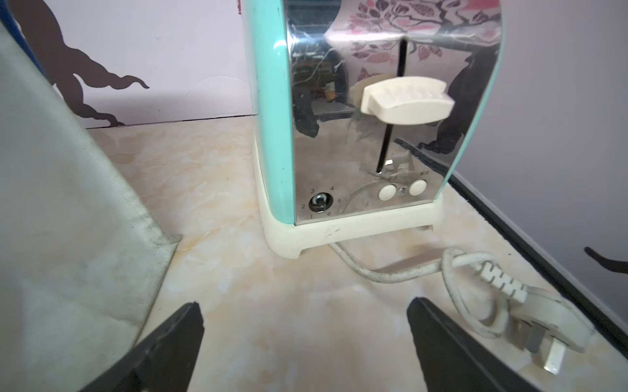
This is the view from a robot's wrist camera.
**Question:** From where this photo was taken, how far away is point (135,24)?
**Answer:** 35.6 cm.

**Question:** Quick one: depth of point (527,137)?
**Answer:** 27.2 cm.

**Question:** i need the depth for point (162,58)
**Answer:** 38.9 cm.

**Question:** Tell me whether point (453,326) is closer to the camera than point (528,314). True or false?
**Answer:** True.

